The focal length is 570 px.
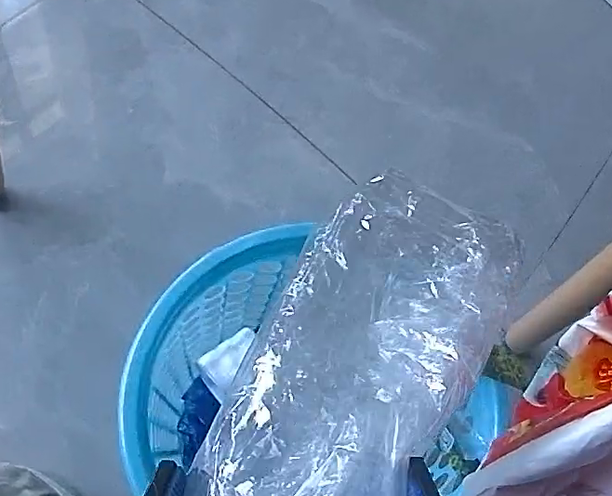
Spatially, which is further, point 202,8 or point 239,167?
point 202,8

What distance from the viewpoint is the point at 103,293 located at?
61.0cm

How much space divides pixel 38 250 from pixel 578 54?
38.63 inches

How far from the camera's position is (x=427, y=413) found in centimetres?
11.6

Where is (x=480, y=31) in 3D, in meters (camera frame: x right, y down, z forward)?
(0.300, -0.386, 0.917)

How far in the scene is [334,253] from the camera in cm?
13.4

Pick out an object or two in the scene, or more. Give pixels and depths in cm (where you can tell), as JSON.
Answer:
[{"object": "crumpled clear plastic bottle", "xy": [338, 431]}, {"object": "glossy grey tiled floor", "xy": [189, 97], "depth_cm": 73.0}]

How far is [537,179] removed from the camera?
820mm

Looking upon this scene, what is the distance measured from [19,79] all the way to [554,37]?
91.7 centimetres

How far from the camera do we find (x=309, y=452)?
10.6cm

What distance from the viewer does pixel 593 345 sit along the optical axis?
0.186 m

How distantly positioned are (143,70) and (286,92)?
19.5 cm

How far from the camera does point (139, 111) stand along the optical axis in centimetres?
70.6

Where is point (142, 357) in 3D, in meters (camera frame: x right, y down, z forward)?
(-0.105, 0.069, 0.353)

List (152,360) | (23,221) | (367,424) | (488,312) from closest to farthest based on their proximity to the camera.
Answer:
1. (367,424)
2. (488,312)
3. (152,360)
4. (23,221)

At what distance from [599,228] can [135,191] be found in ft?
2.243

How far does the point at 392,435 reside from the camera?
0.366 feet

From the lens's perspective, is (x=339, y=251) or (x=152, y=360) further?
(x=152, y=360)
